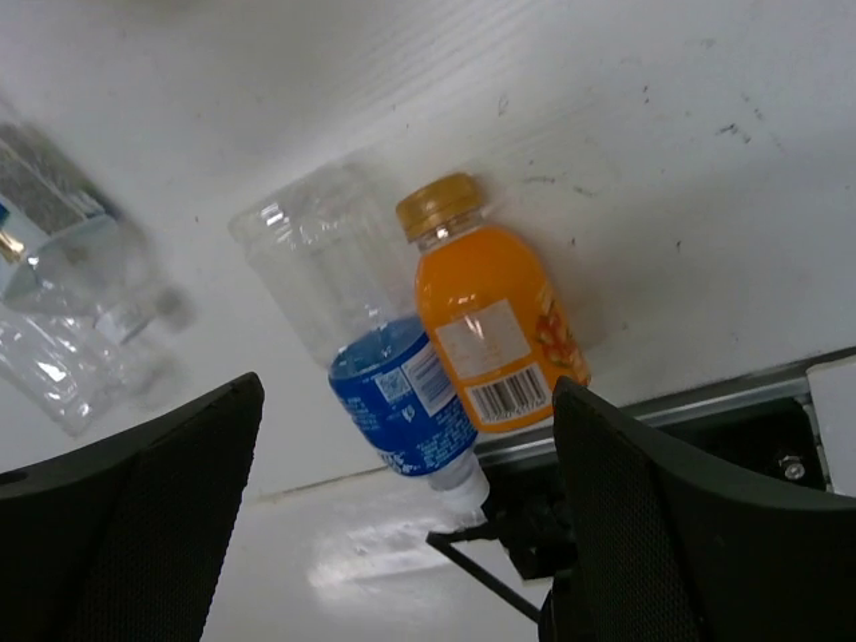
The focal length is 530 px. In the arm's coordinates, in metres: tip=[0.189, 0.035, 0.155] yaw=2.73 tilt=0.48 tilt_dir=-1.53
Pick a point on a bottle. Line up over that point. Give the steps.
Bottle: at (495, 320)
Where the gripper would land: (462, 272)
Error right in the image ≈ 0.017 m
Error up in the image ≈ -0.017 m
Image right, in the arm's axes = (cos(yaw), sin(yaw)) = (cos(2.73), sin(2.73)) = (-0.916, 0.400)
Image up, in the arm's axes = (-sin(yaw), cos(yaw)) = (-0.400, -0.916)
Move = error right · image right + error up · image up = 0.017 · (-0.916, 0.400) + (-0.017) · (-0.400, -0.916) = (-0.009, 0.022) m
Target = tip + move = (0.189, 0.035) + (-0.009, 0.022) = (0.180, 0.057) m
Length of the move = √((-0.009)² + 0.022²) = 0.024 m
Lined up before moving (within 0.02 m)? 0.024 ≥ 0.02, so no
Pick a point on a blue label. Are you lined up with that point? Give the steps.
Blue label: at (403, 401)
Where the gripper would land: (462, 272)
Error right in the image ≈ -0.026 m
Error up in the image ≈ -0.070 m
Image right, in the arm's axes = (cos(yaw), sin(yaw)) = (cos(2.73), sin(2.73)) = (-0.916, 0.400)
Image up, in the arm's axes = (-sin(yaw), cos(yaw)) = (-0.400, -0.916)
Move = error right · image right + error up · image up = -0.026 · (-0.916, 0.400) + (-0.070) · (-0.400, -0.916) = (0.052, 0.054) m
Target = tip + move = (0.189, 0.035) + (0.052, 0.054) = (0.241, 0.089) m
Length of the move = √(0.052² + 0.054²) = 0.075 m
Lined up (within 0.02 m)? 0.075 ≥ 0.02, so no
